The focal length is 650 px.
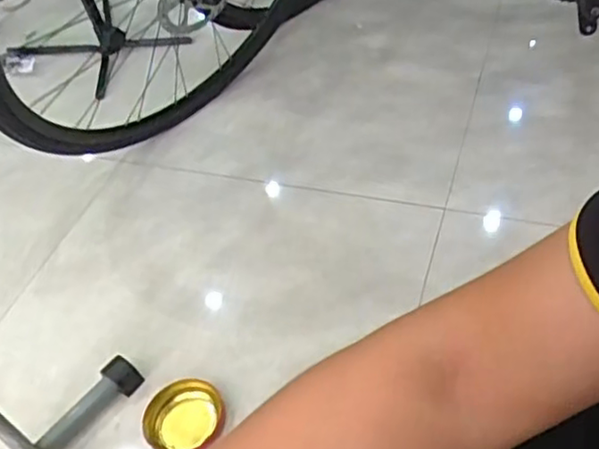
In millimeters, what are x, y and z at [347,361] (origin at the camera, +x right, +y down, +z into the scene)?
(24, 67, 322)

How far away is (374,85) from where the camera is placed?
4.146 ft

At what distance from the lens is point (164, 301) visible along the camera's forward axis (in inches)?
40.35

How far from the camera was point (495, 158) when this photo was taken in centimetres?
109.9

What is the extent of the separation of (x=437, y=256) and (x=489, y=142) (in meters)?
0.277

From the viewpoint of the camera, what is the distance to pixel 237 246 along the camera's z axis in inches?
42.93

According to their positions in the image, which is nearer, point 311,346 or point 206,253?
point 311,346

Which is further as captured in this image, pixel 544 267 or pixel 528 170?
pixel 528 170

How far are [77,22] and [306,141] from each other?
2.287ft

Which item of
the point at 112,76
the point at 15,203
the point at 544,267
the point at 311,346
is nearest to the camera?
the point at 544,267

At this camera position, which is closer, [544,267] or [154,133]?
[544,267]

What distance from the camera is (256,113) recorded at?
4.315ft

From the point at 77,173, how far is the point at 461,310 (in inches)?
41.96

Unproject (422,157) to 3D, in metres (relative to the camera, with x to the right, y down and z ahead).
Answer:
(0.216, -0.117, 1.124)

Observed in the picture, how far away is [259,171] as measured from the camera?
1191mm

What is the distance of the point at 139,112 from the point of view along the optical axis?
4.090 ft

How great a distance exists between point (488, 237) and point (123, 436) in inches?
23.51

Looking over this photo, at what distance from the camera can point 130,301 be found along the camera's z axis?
103.6 centimetres

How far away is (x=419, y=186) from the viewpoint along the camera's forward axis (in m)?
1.102

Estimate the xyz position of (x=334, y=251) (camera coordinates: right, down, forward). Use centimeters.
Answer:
(5.6, 4.2, 103.0)

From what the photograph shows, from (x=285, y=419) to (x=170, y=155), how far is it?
98.5 centimetres

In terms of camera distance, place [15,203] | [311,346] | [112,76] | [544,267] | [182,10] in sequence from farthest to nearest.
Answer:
1. [112,76]
2. [15,203]
3. [182,10]
4. [311,346]
5. [544,267]

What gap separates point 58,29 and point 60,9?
0.058 m
